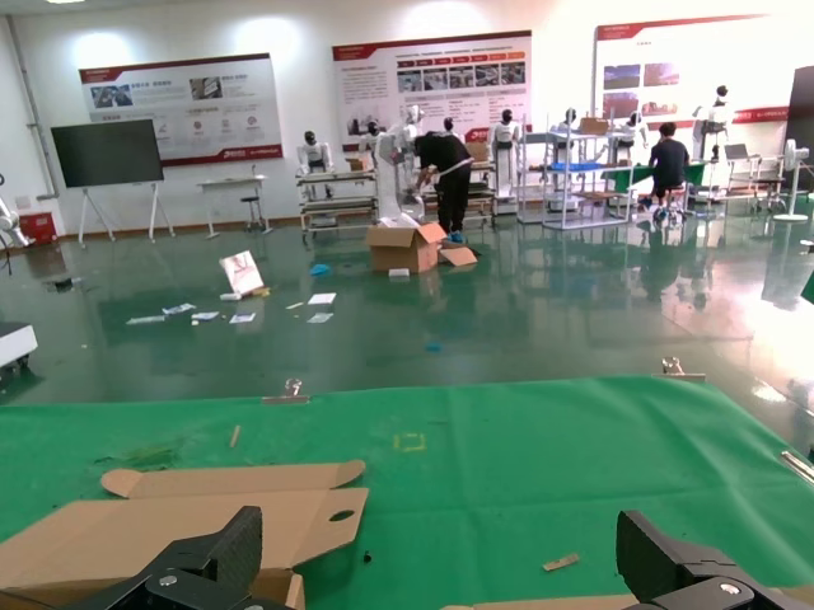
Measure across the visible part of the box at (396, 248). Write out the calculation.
Real span: about 63.4 cm
Edge pixels: (371, 250), (437, 247)
Span in pixels = sqrt((437 - 371)^2 + (250 - 247)^2) = 66 px
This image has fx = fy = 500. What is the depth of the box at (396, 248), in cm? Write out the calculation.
Depth = focal length * real span / span in pixels = 500 * 63.4 / 66 = 480.3 cm
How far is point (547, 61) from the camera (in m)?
5.85
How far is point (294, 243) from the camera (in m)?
6.34
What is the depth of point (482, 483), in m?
0.55
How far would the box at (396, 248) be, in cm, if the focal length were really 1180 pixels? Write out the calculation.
Depth = focal length * real span / span in pixels = 1180 * 63.4 / 66 = 1133.5 cm
